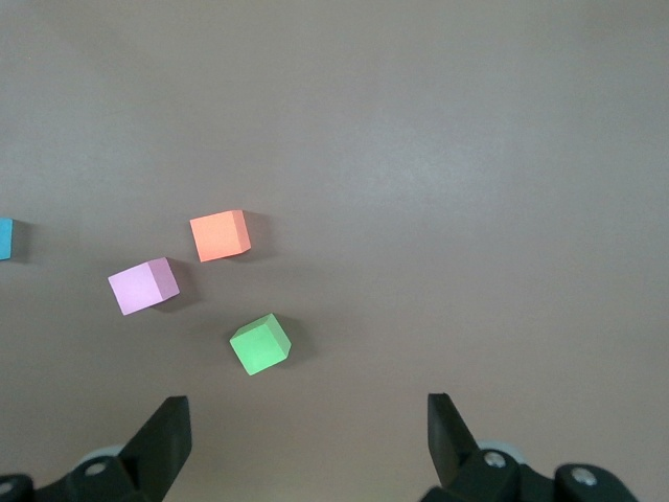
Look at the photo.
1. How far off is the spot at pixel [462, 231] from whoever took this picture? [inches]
23.6 inches.
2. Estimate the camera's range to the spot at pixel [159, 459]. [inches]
4.8 inches.
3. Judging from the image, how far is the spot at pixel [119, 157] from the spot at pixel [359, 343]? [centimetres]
45.7 centimetres.
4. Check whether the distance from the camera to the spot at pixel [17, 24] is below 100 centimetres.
Yes.
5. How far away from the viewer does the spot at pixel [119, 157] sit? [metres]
0.600 metres.
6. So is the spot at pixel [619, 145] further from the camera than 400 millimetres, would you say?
Yes.
